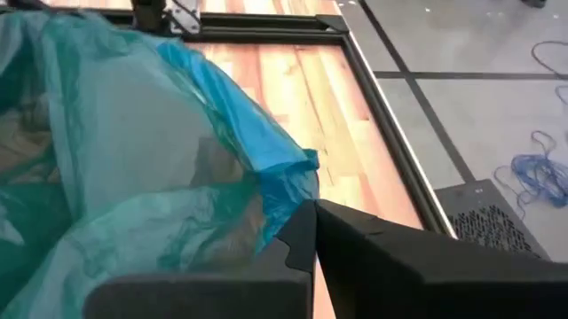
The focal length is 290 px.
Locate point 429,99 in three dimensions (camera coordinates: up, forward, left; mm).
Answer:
(395, 1828, -919)

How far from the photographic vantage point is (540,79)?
7.039 feet

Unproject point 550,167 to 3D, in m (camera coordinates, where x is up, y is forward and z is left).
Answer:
(-0.037, 1.625, -1.514)

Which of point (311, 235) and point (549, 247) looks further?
point (549, 247)

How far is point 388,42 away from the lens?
214.9 centimetres

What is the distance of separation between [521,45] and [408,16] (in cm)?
97.3

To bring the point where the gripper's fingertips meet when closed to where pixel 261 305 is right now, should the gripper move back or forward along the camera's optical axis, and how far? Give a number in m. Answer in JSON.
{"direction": "back", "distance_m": 0.073}

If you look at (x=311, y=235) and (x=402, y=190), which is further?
(x=402, y=190)

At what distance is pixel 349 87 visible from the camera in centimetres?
52.7

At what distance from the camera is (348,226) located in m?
0.075

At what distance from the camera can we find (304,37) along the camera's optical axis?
0.572 metres

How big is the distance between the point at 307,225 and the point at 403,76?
2095mm

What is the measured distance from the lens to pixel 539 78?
214.2 cm

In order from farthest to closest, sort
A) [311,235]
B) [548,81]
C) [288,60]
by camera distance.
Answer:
[548,81] > [288,60] > [311,235]

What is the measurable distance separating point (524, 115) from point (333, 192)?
2.132 m

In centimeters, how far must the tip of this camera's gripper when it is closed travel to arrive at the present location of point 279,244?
3.9

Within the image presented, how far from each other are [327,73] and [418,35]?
7.073 feet

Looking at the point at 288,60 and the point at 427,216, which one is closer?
the point at 427,216

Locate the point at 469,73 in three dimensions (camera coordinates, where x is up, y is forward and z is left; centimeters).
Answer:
(63.2, 205.8, -132.7)

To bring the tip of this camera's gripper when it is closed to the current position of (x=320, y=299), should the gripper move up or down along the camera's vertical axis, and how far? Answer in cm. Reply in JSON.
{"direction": "down", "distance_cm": 13.2}

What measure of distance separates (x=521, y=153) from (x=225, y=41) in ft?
6.137

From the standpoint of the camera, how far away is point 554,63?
2295mm

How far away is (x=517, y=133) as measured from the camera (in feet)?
5.766

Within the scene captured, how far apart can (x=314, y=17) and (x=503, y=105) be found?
1.898 meters

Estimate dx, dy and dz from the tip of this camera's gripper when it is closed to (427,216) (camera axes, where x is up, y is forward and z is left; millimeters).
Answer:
(-56, 274, -180)

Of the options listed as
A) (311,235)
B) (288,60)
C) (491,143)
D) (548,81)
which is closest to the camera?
(311,235)

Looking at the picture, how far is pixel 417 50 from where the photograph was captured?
213.9 centimetres
